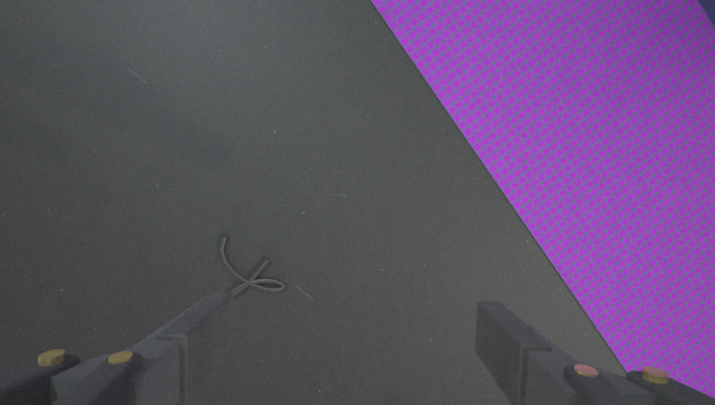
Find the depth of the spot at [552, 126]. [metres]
Around 1.162 metres.
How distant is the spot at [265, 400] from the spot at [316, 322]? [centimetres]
Around 6.9 centimetres.
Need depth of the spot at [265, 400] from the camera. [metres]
Around 0.268 metres.
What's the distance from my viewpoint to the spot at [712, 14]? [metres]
Around 1.130 metres.
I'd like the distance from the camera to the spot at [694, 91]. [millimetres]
Around 1166 millimetres.
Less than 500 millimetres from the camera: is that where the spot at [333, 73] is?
Yes.
